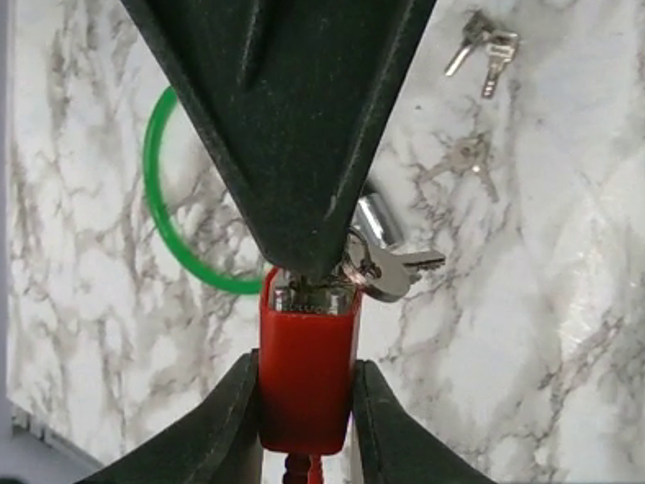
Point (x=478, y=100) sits 0.417 metres from the camera.
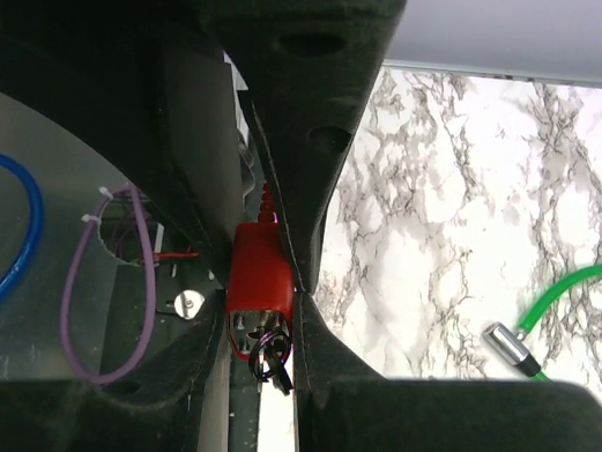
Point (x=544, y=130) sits 0.581 metres from the camera.
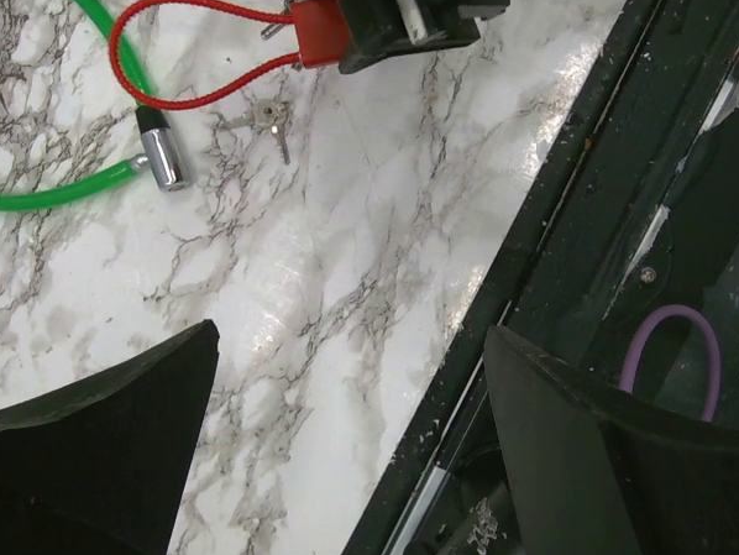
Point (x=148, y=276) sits 0.360 metres from the camera.
